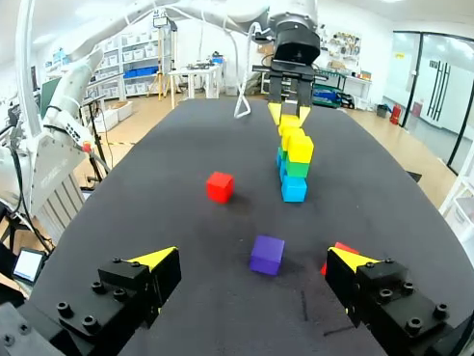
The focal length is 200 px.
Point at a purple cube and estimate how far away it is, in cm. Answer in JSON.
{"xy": [267, 255], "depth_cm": 19.0}
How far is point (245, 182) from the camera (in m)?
0.33
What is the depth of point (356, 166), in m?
0.40
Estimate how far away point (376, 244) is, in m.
0.24
